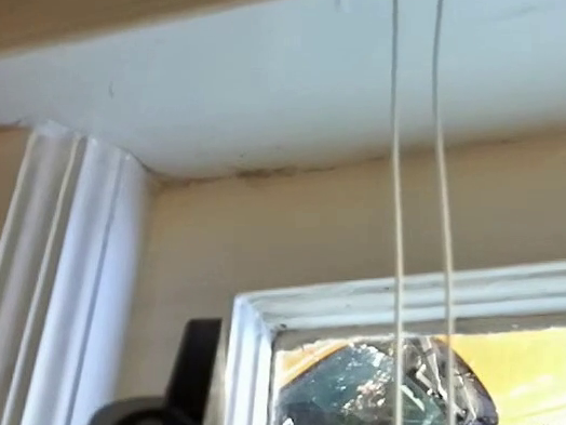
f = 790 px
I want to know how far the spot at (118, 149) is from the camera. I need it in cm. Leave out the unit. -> 28.8
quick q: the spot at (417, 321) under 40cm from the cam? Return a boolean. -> True
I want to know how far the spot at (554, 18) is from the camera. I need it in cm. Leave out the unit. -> 22.0
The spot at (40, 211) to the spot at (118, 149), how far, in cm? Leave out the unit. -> 3.7
